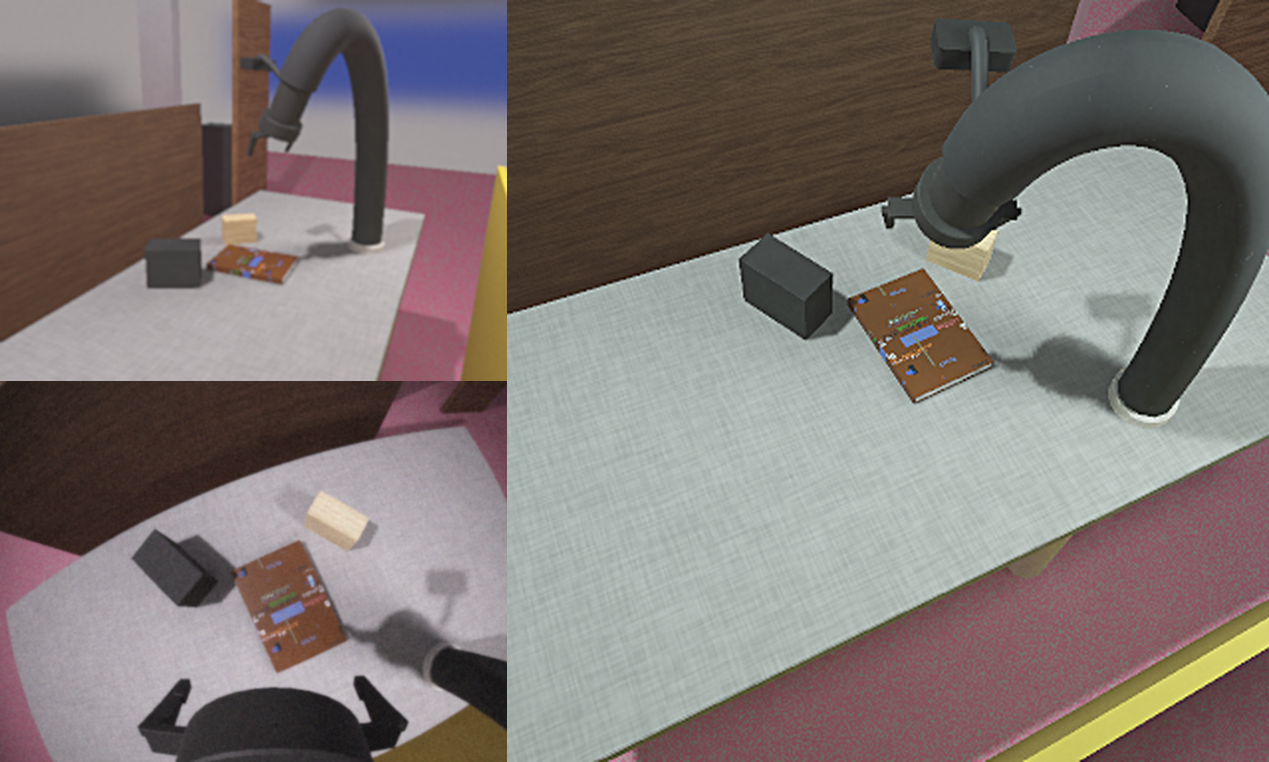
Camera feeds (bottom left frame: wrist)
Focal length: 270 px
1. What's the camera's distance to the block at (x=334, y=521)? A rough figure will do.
15 inches.
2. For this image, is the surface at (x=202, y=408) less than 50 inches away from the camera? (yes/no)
Yes.
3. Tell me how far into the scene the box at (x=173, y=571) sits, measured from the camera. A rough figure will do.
15 inches.
